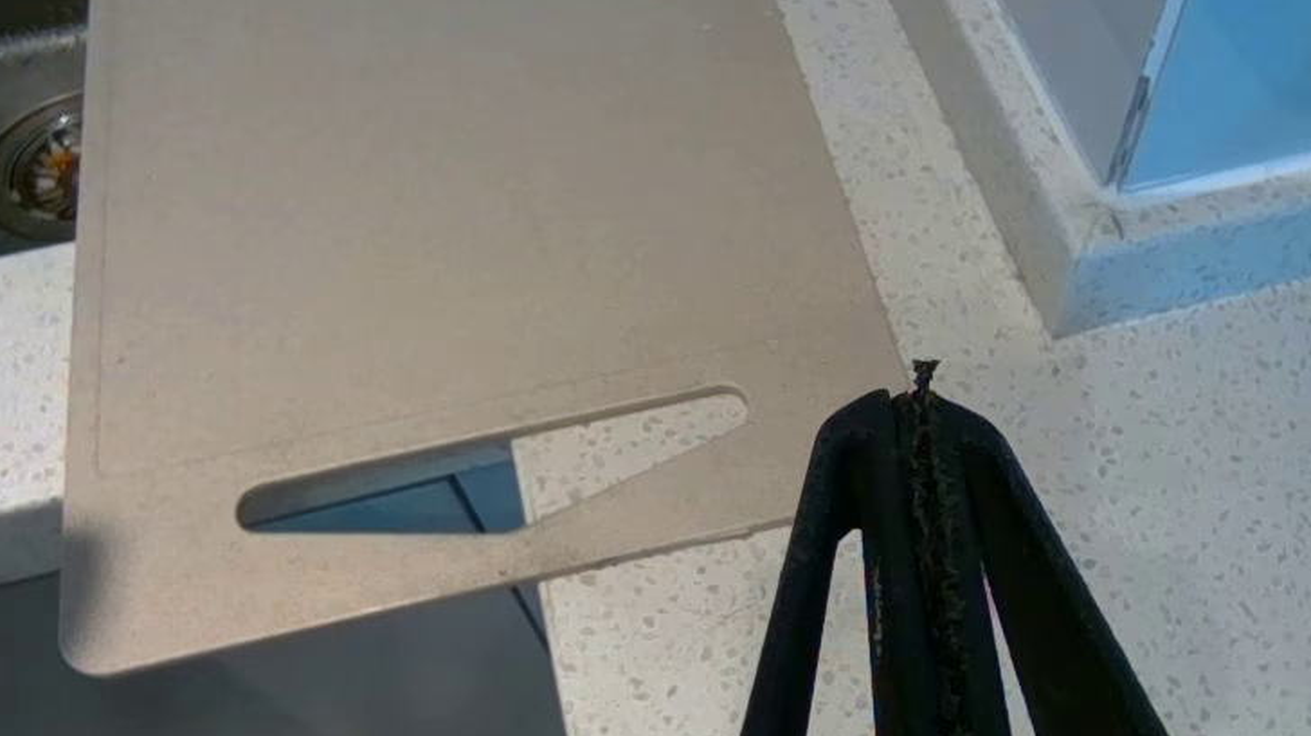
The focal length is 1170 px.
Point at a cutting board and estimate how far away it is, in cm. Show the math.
Location: (469, 229)
Edge pixels: (78, 247), (859, 247)
Apparent size = 859 - 78 = 781 px
True size ≈ 26.4 cm
Depth = focal length * true size / apparent size = 1170 * 26.4 / 781 = 39.5 cm
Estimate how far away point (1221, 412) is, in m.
0.36
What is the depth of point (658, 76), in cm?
42.0
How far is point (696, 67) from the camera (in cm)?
42.2
